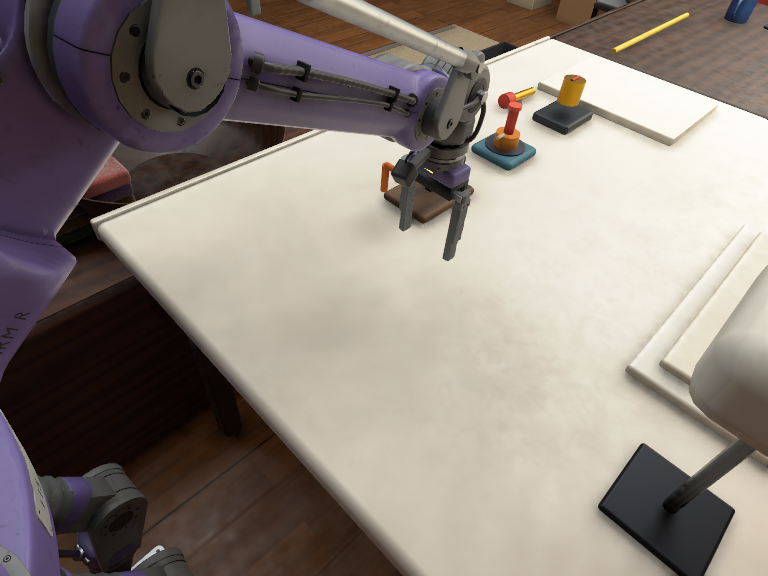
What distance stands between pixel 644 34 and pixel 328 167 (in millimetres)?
1318

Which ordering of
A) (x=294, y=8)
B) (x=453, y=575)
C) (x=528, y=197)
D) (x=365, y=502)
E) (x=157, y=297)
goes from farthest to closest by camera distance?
(x=294, y=8) > (x=528, y=197) > (x=157, y=297) > (x=365, y=502) > (x=453, y=575)

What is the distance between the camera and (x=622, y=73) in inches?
56.92

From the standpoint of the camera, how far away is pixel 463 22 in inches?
150.90

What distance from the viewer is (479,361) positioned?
2.421ft

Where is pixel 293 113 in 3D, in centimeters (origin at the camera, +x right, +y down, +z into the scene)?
(-6.6, -12.8, 37.2)

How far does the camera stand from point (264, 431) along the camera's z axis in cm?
143.5

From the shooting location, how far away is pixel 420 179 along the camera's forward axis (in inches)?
27.67

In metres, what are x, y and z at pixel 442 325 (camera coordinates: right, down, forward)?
(0.090, 0.058, 0.781)

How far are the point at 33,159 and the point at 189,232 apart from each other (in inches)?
24.52

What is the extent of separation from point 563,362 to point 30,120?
2.251 ft

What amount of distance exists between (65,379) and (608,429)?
103.6cm

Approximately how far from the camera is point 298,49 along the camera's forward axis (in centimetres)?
35.4

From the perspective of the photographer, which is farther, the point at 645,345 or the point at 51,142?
the point at 645,345

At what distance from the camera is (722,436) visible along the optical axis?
2.212 feet

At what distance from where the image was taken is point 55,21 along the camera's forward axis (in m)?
0.233

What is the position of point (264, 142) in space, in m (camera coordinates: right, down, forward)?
(-0.312, -0.380, 1.327)

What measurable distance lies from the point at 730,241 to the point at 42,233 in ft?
3.507

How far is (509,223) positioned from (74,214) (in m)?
0.879

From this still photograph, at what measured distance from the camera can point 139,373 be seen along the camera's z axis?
1.203 m

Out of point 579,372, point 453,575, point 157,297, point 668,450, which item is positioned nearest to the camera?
point 453,575

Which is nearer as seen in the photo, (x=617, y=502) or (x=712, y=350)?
(x=712, y=350)

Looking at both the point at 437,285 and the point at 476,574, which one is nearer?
the point at 476,574
